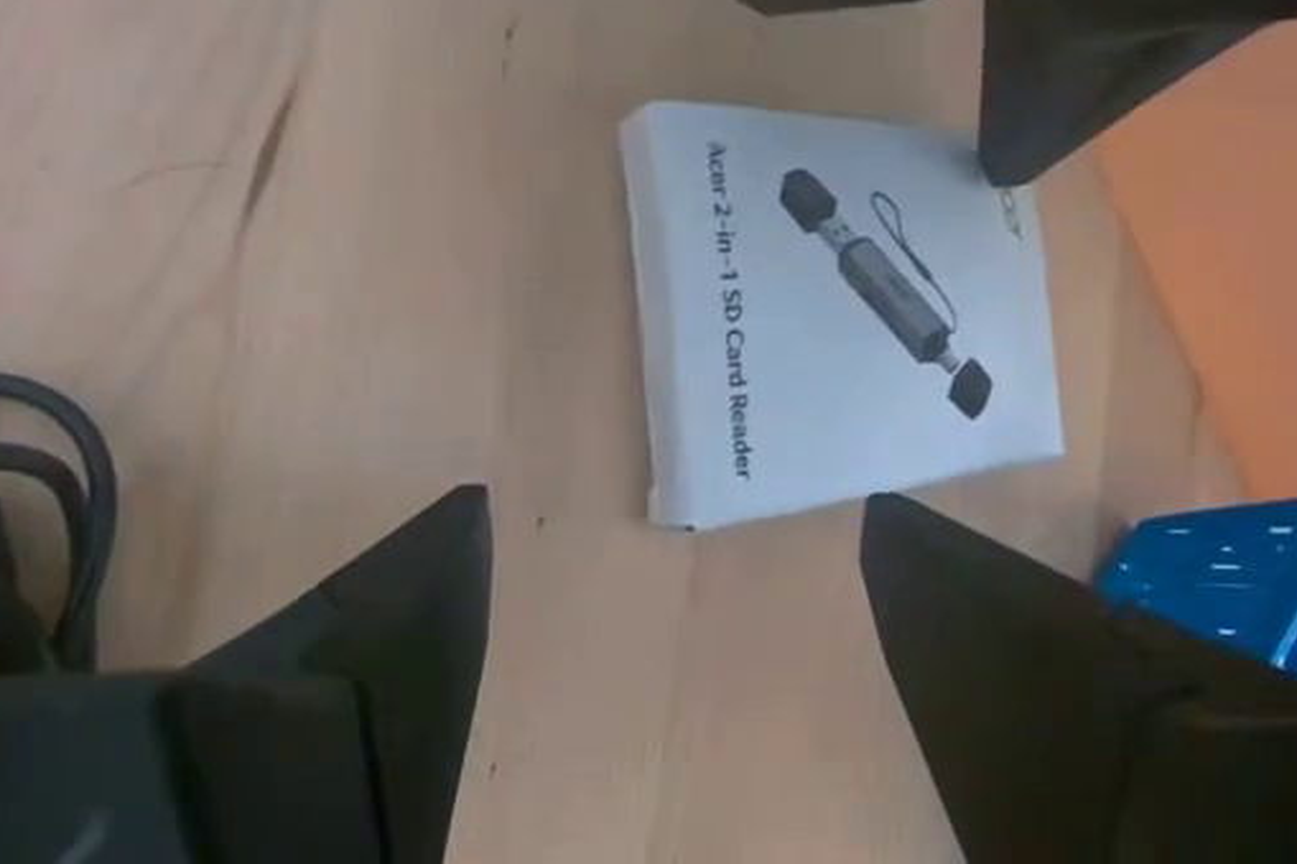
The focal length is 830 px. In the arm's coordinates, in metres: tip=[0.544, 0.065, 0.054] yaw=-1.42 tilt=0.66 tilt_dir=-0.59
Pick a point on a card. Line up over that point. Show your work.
Card: pixel (839, 304)
Spot straight below the gripper: (517, 529)
Error right in the image ~ 0.064 m
Error up in the image ~ 0.047 m
Image right, in the arm's axes = (cos(yaw), sin(yaw)) = (cos(-1.42), sin(-1.42)) = (0.150, -0.989)
Image up, in the arm's axes = (-sin(yaw), cos(yaw)) = (0.989, 0.150)
Move = error right * image right + error up * image up = 0.064 * (0.150, -0.989) + 0.047 * (0.989, 0.150) = (0.056, -0.056) m
Target = tip + move = (0.544, 0.065) + (0.056, -0.056) = (0.600, 0.009) m
Length of the move = sqrt(0.056**2 + (-0.056)**2) = 0.079 m
Lined up before the move (within 0.02 m)? 0.079 >= 0.02, so no
